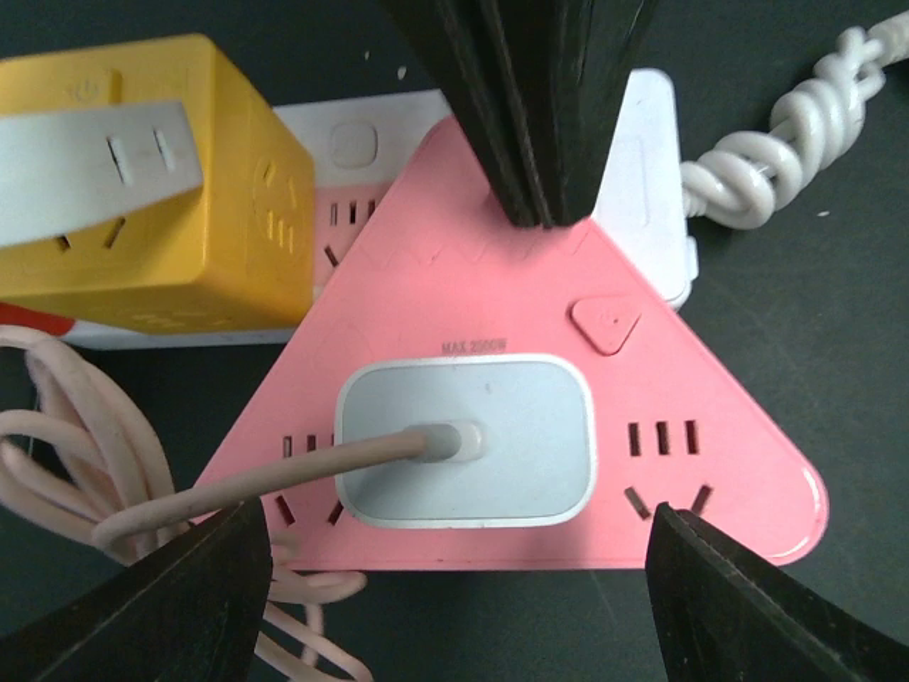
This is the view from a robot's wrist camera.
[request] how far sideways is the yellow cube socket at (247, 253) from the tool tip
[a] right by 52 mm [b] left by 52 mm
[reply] b
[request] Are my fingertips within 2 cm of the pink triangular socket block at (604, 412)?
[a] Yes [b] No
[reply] b
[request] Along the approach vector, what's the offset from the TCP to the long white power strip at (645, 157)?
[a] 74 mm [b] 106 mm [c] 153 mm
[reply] b
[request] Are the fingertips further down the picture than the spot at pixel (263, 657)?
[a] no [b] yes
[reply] a
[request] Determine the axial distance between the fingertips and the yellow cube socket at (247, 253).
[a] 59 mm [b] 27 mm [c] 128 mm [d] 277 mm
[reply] a
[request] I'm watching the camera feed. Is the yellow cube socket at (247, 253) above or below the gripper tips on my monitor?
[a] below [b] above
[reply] b
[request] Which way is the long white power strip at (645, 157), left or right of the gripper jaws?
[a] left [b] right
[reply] b
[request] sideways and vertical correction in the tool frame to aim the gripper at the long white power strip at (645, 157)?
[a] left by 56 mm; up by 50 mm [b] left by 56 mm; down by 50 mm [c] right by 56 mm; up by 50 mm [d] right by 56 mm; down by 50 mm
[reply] c
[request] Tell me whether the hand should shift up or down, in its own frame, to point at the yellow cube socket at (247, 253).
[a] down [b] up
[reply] b
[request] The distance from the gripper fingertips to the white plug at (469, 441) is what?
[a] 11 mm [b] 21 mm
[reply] b
